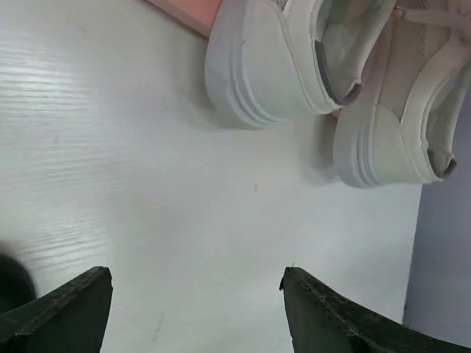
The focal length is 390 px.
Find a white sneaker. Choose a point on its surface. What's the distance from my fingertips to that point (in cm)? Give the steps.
Where the fingertips would meet: pixel (196, 274), depth ≈ 14.9 cm
White sneaker: pixel (290, 50), depth ≈ 19.7 cm
Ahead = object depth - fingertip depth = 19.7 - 14.9 = 4.8 cm
Right of the fingertips ≈ 4.6 cm
Down from the fingertips ≈ -10.8 cm
Straight-line distance = sqrt(ahead^2 + right^2 + down^2) = sqrt(4.8^2 + 4.6^2 + (-10.8)^2) = 12.7 cm
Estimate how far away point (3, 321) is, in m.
0.092
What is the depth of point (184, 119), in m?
0.275
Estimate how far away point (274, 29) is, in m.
0.200
